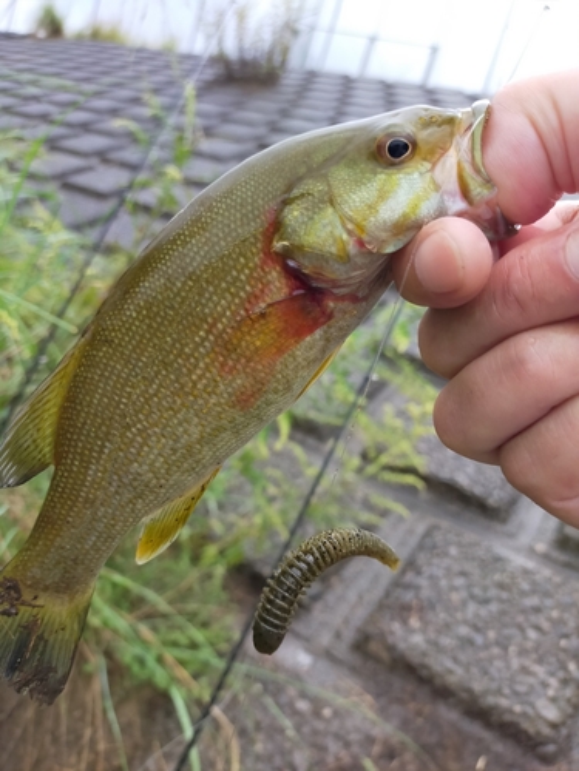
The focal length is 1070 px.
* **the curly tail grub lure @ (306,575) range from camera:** 0.35 m.
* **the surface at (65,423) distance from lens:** 0.36 m.
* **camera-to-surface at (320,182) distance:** 0.34 m.
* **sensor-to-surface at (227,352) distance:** 0.34 m.
